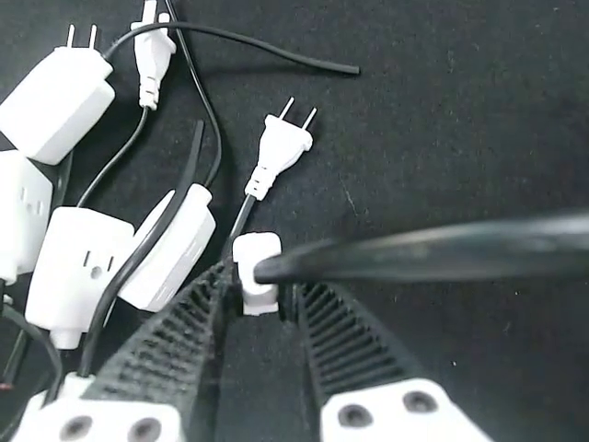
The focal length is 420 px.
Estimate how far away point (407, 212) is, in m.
0.193
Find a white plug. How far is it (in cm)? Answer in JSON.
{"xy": [64, 96], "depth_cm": 19.0}
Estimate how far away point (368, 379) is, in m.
0.085
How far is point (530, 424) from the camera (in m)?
0.166
